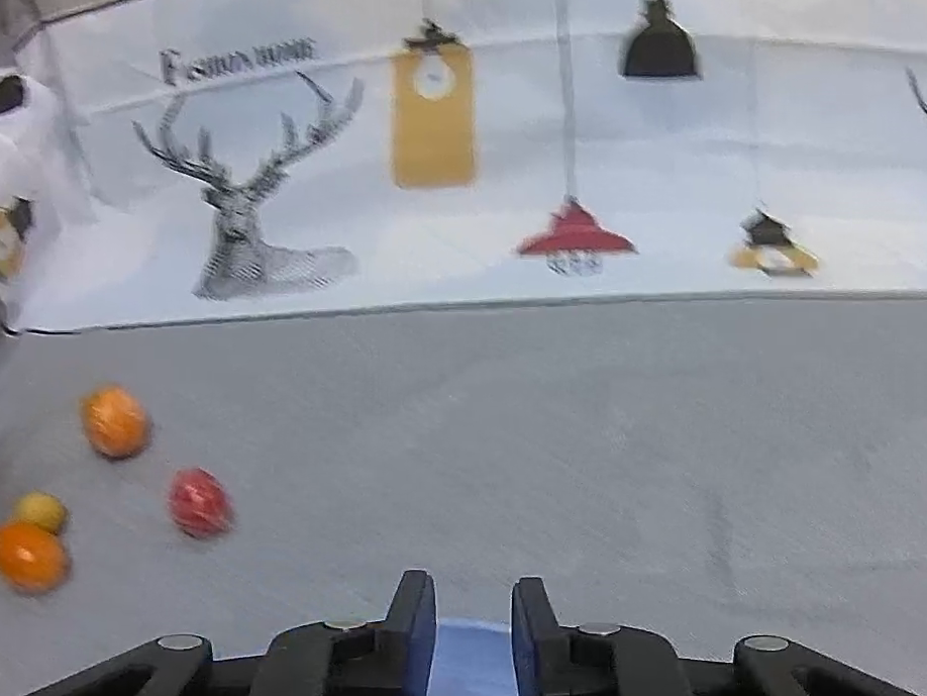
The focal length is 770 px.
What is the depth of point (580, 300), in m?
0.465
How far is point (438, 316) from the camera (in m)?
0.468
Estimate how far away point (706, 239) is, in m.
0.493
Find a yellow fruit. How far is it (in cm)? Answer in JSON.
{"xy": [34, 507], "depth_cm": 35.2}
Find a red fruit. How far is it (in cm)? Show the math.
Location: (197, 503)
Endpoints: (189, 469), (206, 537)
Apparent span = √((206 - 189)² + (537 - 469)²) = 70 px
Real span ≈ 3.4 cm
Depth = focal length × real span / apparent span = 770 × 3.4 / 70 = 37.4 cm
